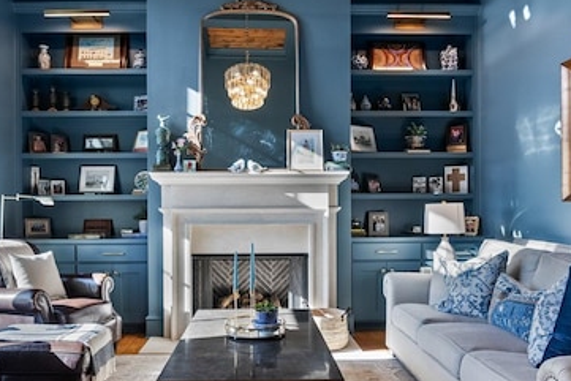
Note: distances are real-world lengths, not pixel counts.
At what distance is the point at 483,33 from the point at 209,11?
2682mm

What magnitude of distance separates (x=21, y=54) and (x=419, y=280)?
14.2ft

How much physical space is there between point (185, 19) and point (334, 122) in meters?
1.71

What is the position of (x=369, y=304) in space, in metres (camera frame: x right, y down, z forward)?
(0.82, 1.12, 5.58)

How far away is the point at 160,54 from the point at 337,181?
2.05 metres

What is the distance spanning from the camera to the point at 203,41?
540 centimetres

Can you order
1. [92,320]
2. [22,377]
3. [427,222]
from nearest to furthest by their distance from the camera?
1. [22,377]
2. [92,320]
3. [427,222]

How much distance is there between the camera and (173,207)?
5.20 metres

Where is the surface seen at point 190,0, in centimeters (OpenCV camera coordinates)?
(-90, -179, 541)

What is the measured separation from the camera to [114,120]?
19.3 feet

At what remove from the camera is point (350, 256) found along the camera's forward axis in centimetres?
554

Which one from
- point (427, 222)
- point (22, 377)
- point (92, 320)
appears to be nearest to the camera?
point (22, 377)

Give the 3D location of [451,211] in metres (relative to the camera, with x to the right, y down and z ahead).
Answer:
(1.48, 0.19, 5.14)

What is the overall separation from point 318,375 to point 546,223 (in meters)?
2.77

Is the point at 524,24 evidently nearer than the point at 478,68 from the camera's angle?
Yes

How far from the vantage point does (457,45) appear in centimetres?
610

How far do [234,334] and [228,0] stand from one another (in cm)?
354

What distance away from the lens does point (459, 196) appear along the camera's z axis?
19.4 feet

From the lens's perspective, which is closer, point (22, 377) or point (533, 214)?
point (22, 377)

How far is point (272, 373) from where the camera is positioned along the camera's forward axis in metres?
2.43

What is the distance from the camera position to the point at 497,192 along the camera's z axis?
5.39 metres

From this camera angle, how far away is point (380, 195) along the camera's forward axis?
5.68 m

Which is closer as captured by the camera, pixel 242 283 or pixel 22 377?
pixel 22 377
